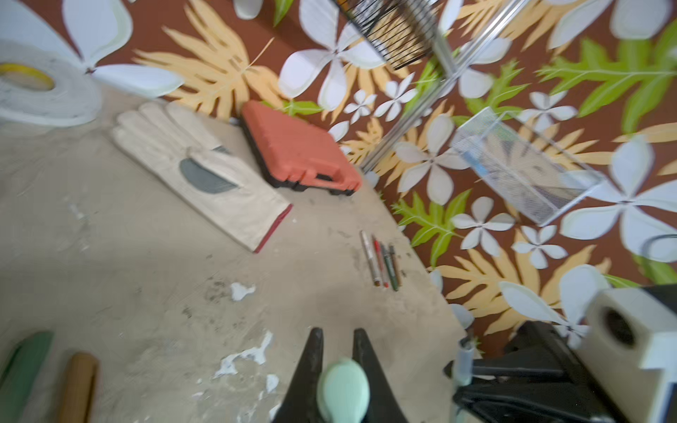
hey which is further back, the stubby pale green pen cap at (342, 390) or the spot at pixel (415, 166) The spot at pixel (415, 166)
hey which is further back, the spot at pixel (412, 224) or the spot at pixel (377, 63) The spot at pixel (412, 224)
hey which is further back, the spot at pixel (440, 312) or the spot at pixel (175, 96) The spot at pixel (440, 312)
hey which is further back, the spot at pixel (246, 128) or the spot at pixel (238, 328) The spot at pixel (246, 128)
